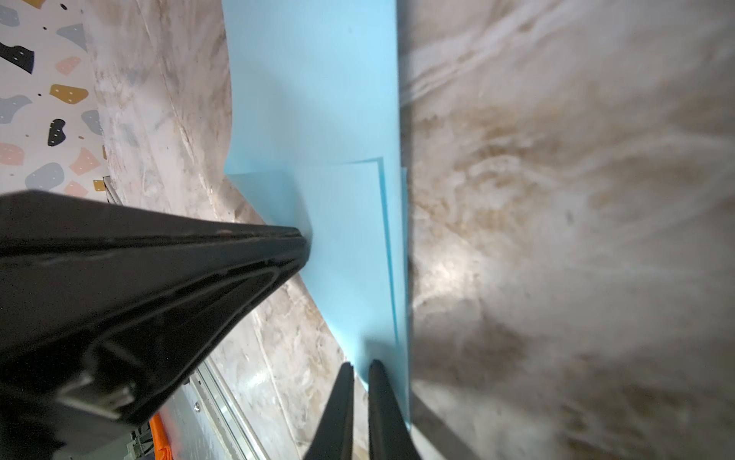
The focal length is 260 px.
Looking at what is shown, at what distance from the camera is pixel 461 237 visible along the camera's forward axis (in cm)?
6.7

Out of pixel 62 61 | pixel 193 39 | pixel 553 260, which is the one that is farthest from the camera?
pixel 62 61

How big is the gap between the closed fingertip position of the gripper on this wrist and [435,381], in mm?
28

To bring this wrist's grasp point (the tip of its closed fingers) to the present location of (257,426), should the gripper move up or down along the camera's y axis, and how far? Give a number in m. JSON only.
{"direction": "down", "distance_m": 0.085}

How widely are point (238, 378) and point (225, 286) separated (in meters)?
0.13

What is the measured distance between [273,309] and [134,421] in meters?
0.06

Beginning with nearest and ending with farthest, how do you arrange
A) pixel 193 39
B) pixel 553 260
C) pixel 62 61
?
pixel 553 260, pixel 193 39, pixel 62 61

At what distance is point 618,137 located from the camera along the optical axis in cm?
4.6

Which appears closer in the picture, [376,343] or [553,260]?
[553,260]

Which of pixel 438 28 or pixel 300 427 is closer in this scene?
pixel 438 28

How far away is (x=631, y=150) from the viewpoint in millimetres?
45

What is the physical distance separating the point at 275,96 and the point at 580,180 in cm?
10.3

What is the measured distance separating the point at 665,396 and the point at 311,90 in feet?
0.37

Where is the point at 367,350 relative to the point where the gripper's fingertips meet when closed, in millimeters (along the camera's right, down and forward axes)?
(3, -8, 2)

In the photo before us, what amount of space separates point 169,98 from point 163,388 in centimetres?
18.3

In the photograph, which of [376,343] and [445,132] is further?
[376,343]

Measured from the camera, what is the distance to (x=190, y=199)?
0.19 meters

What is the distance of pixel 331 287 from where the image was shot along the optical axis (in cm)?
10.3

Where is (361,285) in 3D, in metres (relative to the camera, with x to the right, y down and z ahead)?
(0.000, 0.019, 0.092)

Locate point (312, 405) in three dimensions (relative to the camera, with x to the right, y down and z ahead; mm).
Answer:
(-26, 85, 132)

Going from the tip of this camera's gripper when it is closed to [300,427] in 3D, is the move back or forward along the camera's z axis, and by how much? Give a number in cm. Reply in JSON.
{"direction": "forward", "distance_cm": 5.0}

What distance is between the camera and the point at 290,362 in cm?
13.8

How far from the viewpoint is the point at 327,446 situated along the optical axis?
0.196 ft

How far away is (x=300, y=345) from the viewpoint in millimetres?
128

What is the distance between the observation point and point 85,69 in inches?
15.88

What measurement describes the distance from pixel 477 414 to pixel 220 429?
0.28 metres

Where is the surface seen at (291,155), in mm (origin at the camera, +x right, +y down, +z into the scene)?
(-29, -27, 104)
